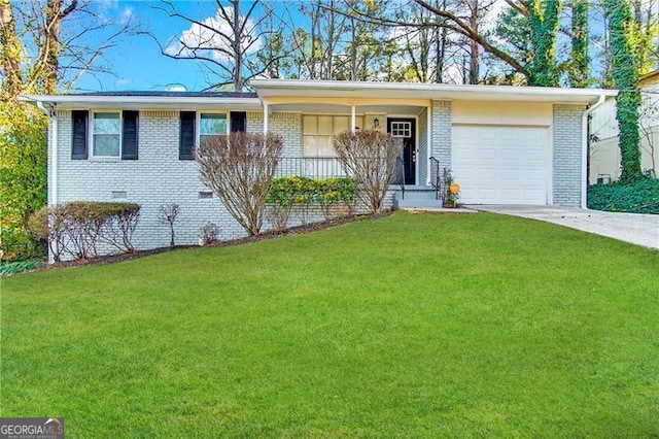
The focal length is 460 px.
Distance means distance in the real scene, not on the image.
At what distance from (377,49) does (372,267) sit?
1818 cm

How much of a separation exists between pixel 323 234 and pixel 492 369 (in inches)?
213

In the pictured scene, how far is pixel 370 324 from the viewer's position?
4191 millimetres

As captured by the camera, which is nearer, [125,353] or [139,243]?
[125,353]

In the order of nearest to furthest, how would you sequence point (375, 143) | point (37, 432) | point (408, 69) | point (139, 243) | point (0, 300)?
point (37, 432) < point (0, 300) < point (375, 143) < point (139, 243) < point (408, 69)

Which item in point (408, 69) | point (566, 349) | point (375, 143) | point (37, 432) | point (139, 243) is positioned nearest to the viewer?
point (37, 432)

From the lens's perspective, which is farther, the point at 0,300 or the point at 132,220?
the point at 132,220

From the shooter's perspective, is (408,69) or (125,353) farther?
(408,69)

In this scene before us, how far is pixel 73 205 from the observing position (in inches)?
379

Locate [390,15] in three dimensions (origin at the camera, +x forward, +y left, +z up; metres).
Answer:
(20.39, -2.69, 8.94)

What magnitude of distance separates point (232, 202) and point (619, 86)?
13.4 m

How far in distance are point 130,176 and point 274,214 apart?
13.9 ft

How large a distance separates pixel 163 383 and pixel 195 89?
807 inches

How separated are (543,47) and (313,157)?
1017cm

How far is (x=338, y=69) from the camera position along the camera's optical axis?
22266 mm

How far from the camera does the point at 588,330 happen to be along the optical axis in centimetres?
391

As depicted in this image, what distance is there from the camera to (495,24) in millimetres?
20891

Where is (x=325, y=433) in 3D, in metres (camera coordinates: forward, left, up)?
(2.53, 0.02, -1.16)

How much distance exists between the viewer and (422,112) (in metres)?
12.7

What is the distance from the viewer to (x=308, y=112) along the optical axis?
12547mm

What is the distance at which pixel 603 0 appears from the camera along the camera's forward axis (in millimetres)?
15297

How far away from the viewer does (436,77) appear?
2252cm

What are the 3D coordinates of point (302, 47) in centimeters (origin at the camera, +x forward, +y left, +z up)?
(2208, 130, 816)
